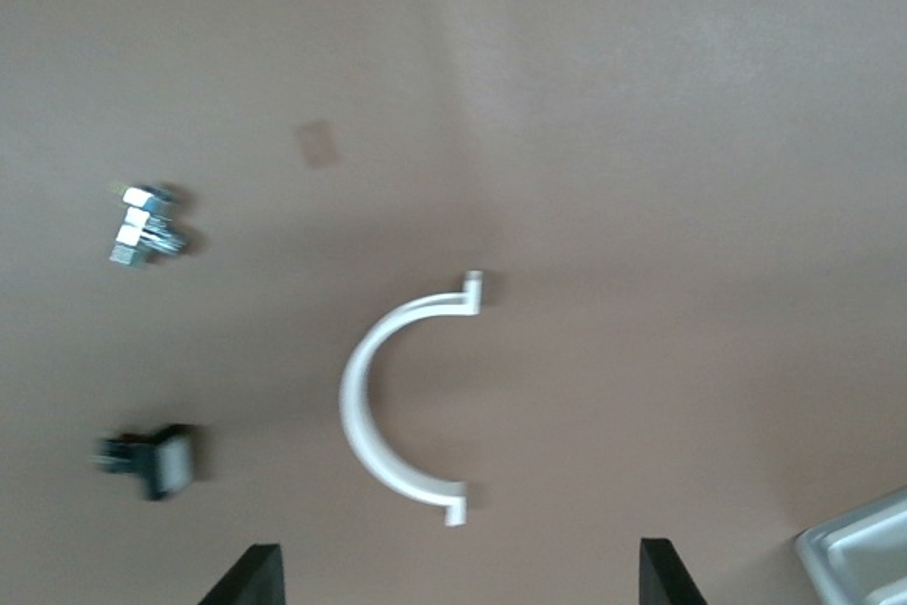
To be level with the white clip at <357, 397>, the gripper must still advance 0.283 metres.
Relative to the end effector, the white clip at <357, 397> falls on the left.
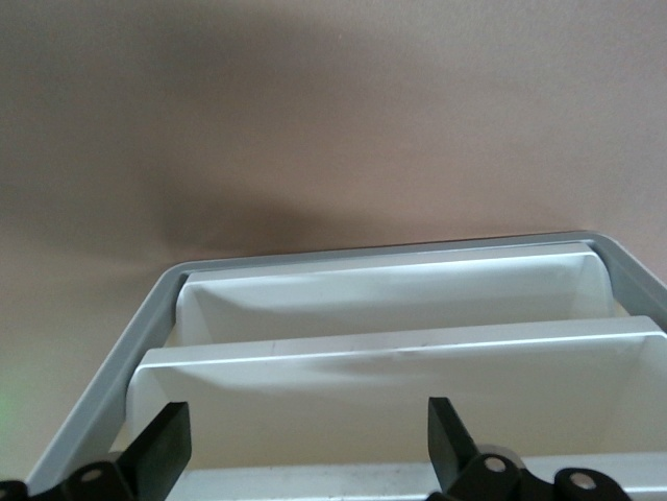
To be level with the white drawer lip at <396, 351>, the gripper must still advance 0.031 metres.
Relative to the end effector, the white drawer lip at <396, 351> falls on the right.
